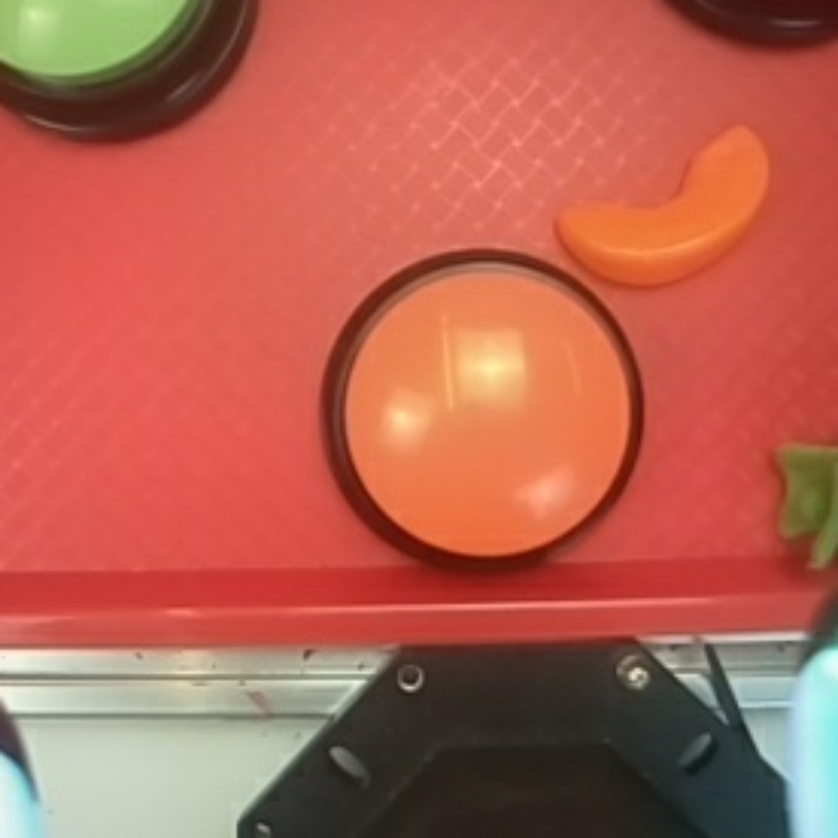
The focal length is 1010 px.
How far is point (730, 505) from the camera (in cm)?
27.8
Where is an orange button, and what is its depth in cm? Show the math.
Position in the image: (481, 405)
Endpoints: (326, 411), (642, 411)
Size in pixels = 642 - 326 = 316 px
Physical size ~ 7.9 cm
Distance from the camera = focal length * physical size / size in pixels = 1010 * 7.9 / 316 = 25.2 cm
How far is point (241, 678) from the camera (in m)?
0.277
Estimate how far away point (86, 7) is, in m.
0.253
